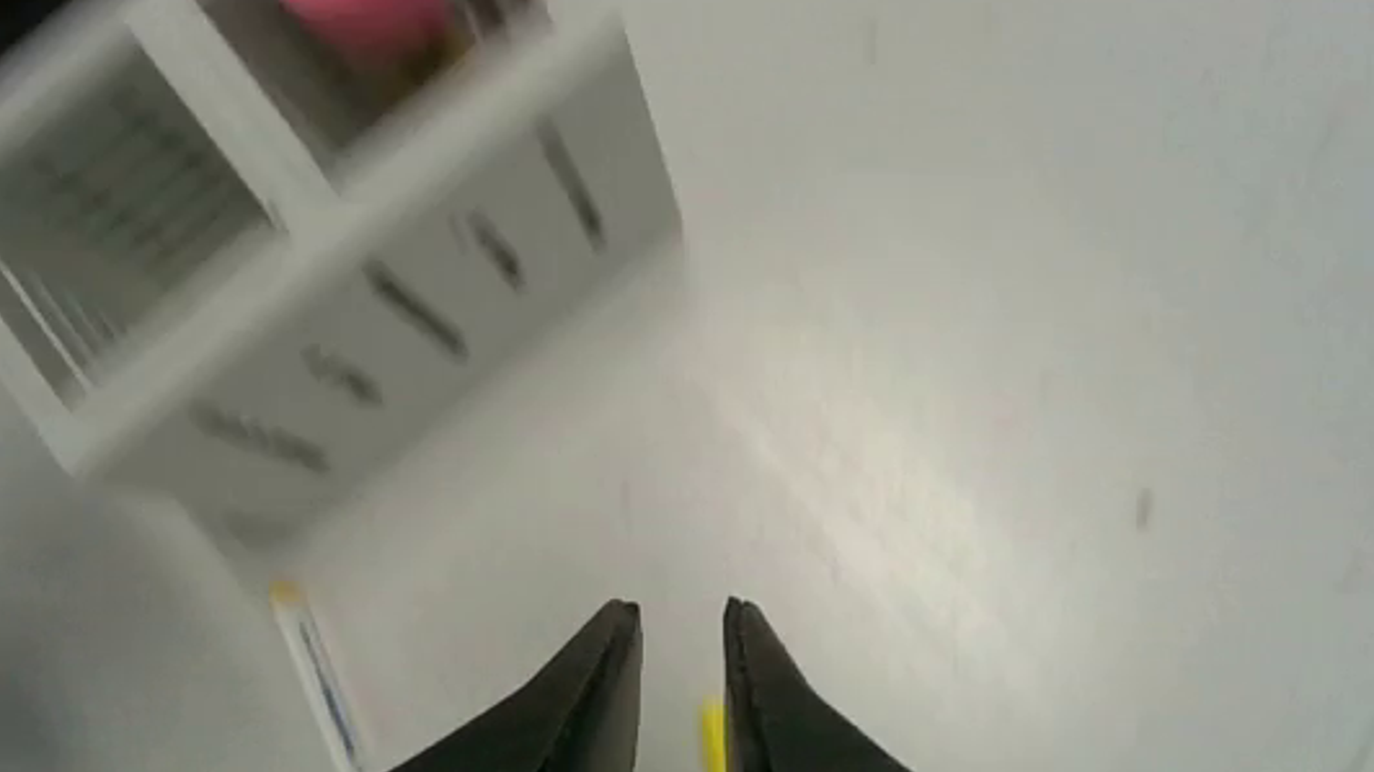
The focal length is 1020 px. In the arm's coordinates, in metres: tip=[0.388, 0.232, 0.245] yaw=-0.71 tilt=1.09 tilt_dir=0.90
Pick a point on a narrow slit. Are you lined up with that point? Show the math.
Narrow slit: at (380, 280)
Spot straight below the gripper: (755, 680)
Error right in the image ≈ -0.102 m
Error up in the image ≈ 0.108 m
Image right, in the arm's axes = (cos(yaw), sin(yaw)) = (cos(-0.71), sin(-0.71)) = (0.758, -0.652)
Image up, in the arm's axes = (-sin(yaw), cos(yaw)) = (0.652, 0.758)
Move = error right × image right + error up × image up = -0.102 × (0.758, -0.652) + 0.108 × (0.652, 0.758) = (-0.007, 0.148) m
New position = tip + move = (0.388, 0.232) + (-0.007, 0.148) = (0.381, 0.380) m
Length of the move = √((-0.007)² + 0.148²) = 0.148 m
Lined up (within 0.02 m)? 0.148 ≥ 0.02, so no
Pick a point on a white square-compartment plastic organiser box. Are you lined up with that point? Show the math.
White square-compartment plastic organiser box: at (233, 267)
Spot straight below the gripper: (755, 680)
Error right in the image ≈ -0.139 m
Error up in the image ≈ 0.106 m
Image right, in the arm's axes = (cos(yaw), sin(yaw)) = (cos(-0.71), sin(-0.71)) = (0.758, -0.652)
Image up, in the arm's axes = (-sin(yaw), cos(yaw)) = (0.652, 0.758)
Move = error right × image right + error up × image up = -0.139 × (0.758, -0.652) + 0.106 × (0.652, 0.758) = (-0.036, 0.171) m
New position = tip + move = (0.388, 0.232) + (-0.036, 0.171) = (0.352, 0.403) m
Length of the move = √((-0.036)² + 0.171²) = 0.175 m
Lined up (within 0.02 m)? 0.175 ≥ 0.02, so no
